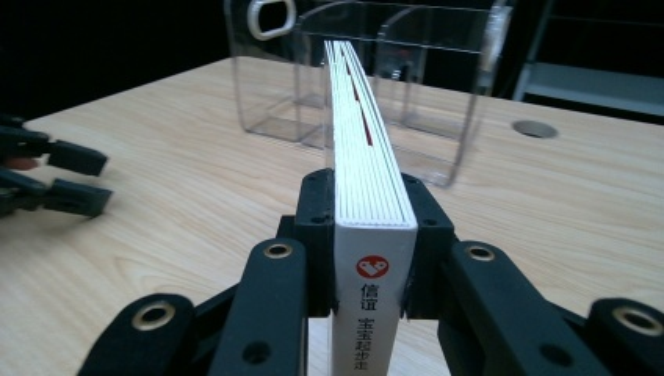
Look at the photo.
Question: Give me the range from the camera to the point at (x=364, y=176). Answer in centimetres. Digits only.
Answer: 8.4

Question: Let me check the distance from the point at (x=187, y=137) to the point at (x=113, y=179). Answer in centimetres. Digits only.
Answer: 9.5

Question: Report the depth value at the point at (x=113, y=179). Answer in centimetres. Digits only.
Answer: 31.7

Question: Is the point at (x=63, y=224) at less than 20 centimeters from the camera? (Y/N)
Answer: N

Question: I want to know how far the point at (x=310, y=57) is from the camera. Answer in centimetres. Digits only.
Answer: 33.0

Question: Which one is closer up, the point at (x=498, y=229) or the point at (x=343, y=235)?
Answer: point at (x=343, y=235)

Question: Give the 3D distance separating the point at (x=310, y=57) and the point at (x=364, y=176). Answer in centimetres. Digits only.
Answer: 27.7

Question: What is the distance between the camera and the point at (x=187, y=137) (centimetres)? Digits only.
Answer: 38.8

